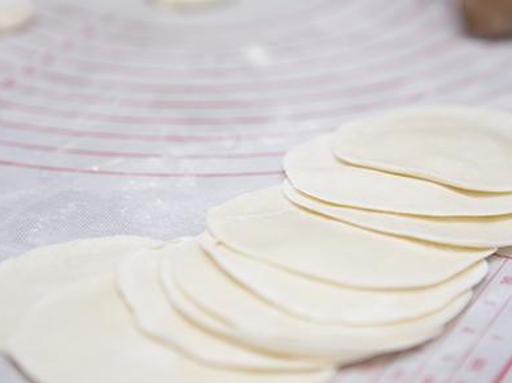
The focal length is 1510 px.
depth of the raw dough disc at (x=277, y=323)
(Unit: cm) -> 44.9
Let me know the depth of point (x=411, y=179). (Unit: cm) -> 52.9
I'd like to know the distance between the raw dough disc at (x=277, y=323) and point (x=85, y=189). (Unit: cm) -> 13.3
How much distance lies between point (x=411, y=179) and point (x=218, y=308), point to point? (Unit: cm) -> 10.9
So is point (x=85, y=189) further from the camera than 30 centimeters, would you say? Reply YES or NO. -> YES
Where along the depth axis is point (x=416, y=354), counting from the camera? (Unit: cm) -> 45.5
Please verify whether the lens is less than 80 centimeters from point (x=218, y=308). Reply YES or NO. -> YES
